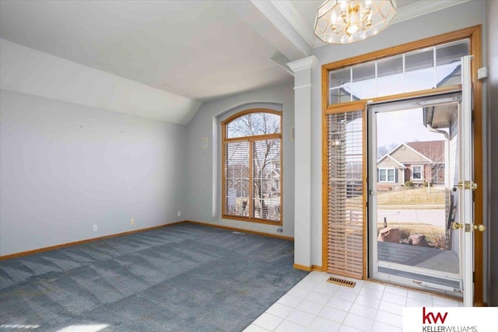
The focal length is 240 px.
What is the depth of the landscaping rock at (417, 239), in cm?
286.5
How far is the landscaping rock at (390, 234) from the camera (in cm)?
302.3
